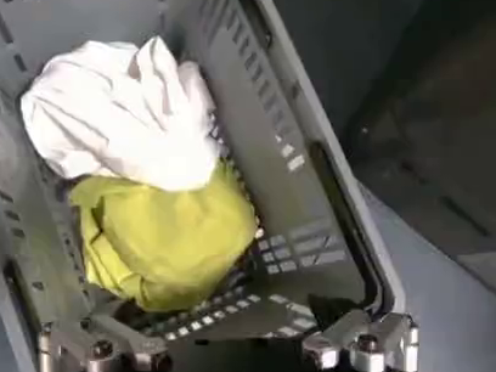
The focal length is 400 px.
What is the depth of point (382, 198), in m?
0.58
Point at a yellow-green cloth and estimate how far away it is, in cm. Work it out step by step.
Location: (165, 232)
Edge pixels: (83, 250), (255, 229)
Span in the image = √((255 − 83)² + (250 − 229)²) = 173 px
Real span ≈ 20.0 cm
Distance = focal length × real span ÷ span in the image = 400 × 20.0 ÷ 173 = 46.2 cm
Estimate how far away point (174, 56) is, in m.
0.53
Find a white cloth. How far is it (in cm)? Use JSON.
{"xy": [128, 110], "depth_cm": 45.3}
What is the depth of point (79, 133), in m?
0.44
